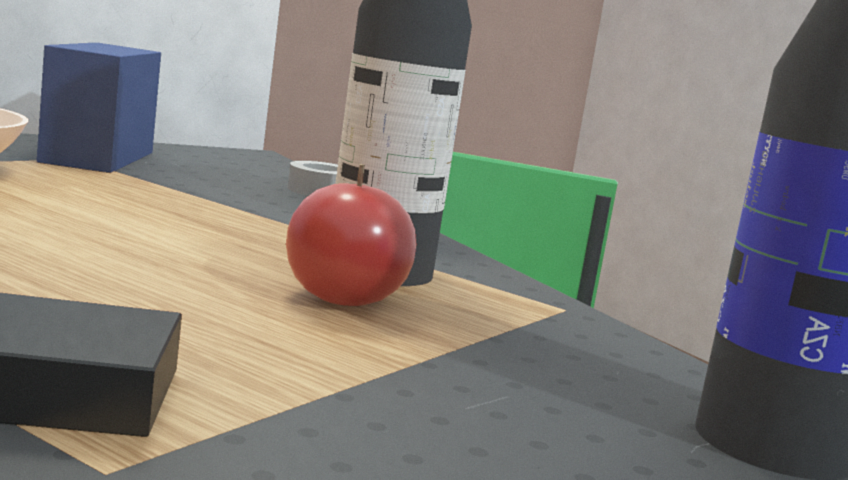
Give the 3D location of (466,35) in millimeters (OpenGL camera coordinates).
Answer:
(22, 105, -504)

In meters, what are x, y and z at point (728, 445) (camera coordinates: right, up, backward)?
(0.111, -0.075, -0.356)

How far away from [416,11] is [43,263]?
0.216m

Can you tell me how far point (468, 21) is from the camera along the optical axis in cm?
50.4

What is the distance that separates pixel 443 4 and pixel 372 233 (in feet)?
0.423

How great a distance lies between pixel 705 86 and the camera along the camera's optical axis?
3725mm

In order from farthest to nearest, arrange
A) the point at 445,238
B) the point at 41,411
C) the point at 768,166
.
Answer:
the point at 445,238
the point at 768,166
the point at 41,411

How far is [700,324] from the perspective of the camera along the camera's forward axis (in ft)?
12.271

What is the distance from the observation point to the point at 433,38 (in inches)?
19.23

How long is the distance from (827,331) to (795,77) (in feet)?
0.286

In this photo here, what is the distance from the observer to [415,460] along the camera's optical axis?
0.313m

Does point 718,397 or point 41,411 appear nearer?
point 41,411

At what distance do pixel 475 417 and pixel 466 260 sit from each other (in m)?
0.249

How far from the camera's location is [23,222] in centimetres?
53.0

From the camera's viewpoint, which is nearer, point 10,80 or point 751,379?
point 751,379

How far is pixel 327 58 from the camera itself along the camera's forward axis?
3536 millimetres

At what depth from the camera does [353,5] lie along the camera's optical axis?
3538 millimetres

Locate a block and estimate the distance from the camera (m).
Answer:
(97, 105), 0.689 m
